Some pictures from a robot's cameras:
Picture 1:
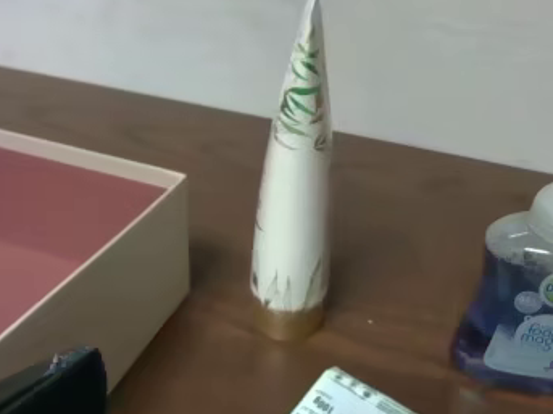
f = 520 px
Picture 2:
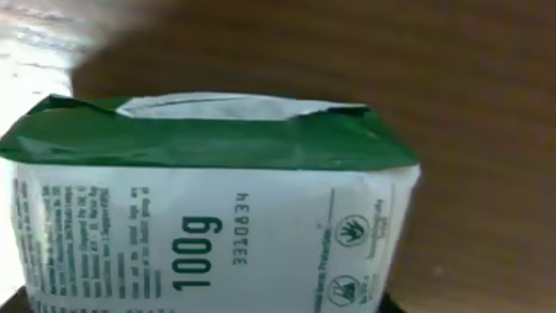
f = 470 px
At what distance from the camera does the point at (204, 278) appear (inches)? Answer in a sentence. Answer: The point at (204, 278) sits about 2.6 inches away.
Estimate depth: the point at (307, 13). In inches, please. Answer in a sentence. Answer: That's 3.2 inches.
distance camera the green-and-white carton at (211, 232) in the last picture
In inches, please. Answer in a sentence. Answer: It's roughly 2.5 inches from the lens.
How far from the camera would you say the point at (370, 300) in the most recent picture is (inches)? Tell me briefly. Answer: 2.8 inches.
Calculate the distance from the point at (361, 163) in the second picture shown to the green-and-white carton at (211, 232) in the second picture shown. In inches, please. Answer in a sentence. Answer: It's about 0.8 inches.
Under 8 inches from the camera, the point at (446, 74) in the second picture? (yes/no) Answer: Yes.
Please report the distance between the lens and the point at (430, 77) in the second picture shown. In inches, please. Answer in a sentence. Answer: It's 3.5 inches away.
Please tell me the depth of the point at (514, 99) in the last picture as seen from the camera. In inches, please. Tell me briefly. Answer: Roughly 3.7 inches from the viewpoint.
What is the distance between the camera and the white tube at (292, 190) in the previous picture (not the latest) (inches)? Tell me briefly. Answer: Somewhere near 11.1 inches.
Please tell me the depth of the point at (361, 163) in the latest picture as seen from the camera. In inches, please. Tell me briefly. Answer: Approximately 2.5 inches.
